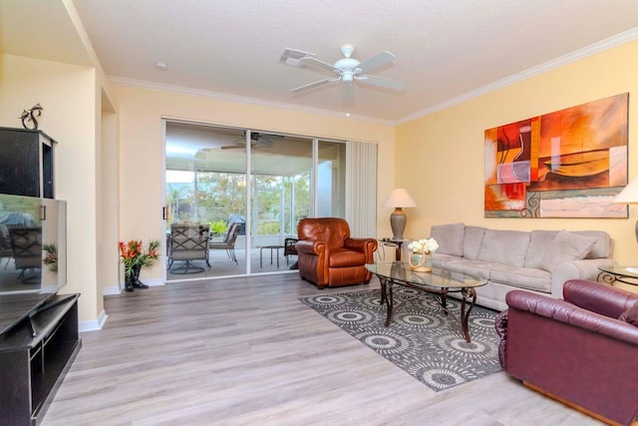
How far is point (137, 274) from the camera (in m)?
4.37
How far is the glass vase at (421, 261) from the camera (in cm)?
328.9
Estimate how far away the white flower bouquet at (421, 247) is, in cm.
324.0
